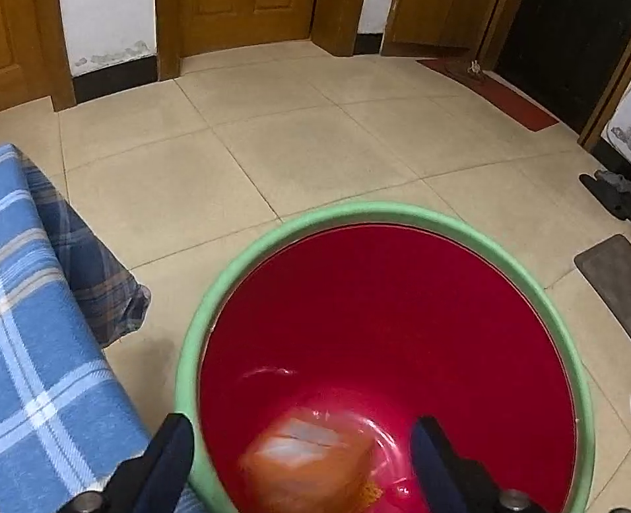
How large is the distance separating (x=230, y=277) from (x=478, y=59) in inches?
101.64

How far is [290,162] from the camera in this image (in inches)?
47.50

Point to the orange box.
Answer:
(308,477)

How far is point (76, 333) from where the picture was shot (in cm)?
15.9

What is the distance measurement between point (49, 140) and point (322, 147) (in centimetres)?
96.6

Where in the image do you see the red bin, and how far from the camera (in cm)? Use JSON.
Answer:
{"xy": [585, 408], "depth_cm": 19.4}

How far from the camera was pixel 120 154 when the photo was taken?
45.31 inches

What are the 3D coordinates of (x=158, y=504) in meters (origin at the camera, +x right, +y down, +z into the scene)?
(-0.037, 0.056, 0.076)

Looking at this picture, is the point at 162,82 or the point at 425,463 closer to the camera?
the point at 425,463

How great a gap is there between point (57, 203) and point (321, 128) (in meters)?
1.141

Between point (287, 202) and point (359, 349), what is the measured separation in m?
0.777

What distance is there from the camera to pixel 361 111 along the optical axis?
4.920 ft

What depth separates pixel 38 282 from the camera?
0.174 meters

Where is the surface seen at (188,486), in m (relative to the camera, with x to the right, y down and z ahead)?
(-0.047, 0.084, 0.127)

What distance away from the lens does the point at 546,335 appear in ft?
0.780

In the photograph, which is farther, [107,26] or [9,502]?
[107,26]

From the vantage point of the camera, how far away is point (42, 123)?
1258mm

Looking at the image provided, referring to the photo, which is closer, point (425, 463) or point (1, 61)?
point (425, 463)

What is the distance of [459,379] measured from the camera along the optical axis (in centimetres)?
31.6
